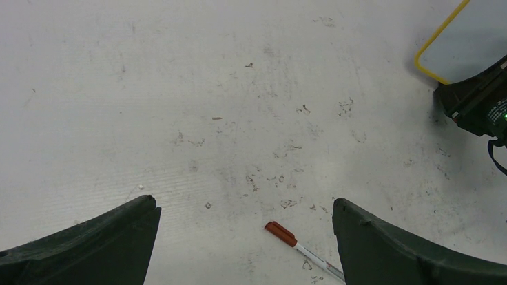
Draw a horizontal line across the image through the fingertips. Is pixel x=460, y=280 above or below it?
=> below
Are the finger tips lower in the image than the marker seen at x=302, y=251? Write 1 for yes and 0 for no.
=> 0
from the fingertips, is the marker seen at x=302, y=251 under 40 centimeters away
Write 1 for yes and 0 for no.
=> 1
